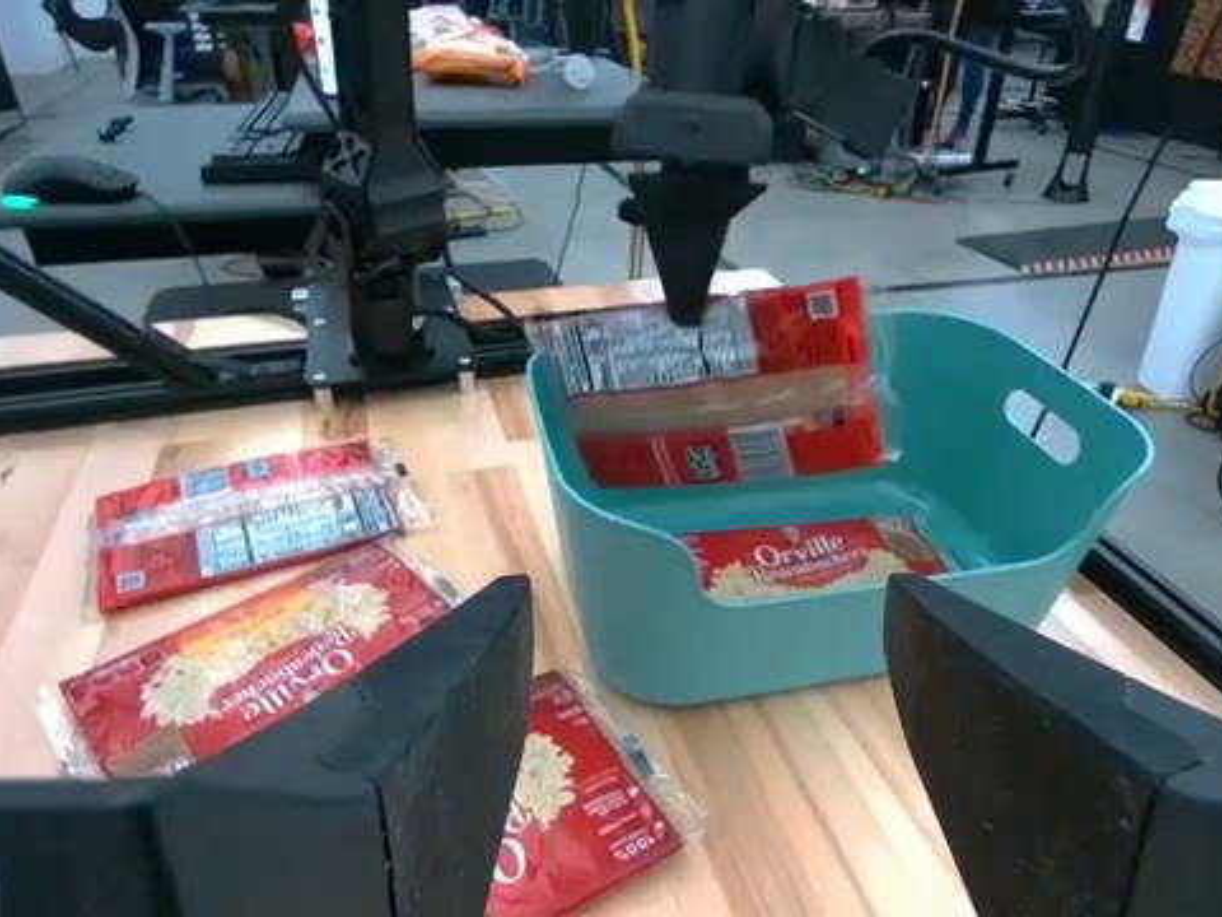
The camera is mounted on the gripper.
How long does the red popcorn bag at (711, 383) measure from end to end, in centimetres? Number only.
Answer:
16.2
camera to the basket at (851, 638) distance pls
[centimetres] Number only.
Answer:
37.2
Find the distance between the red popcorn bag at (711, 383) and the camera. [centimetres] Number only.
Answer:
42.5
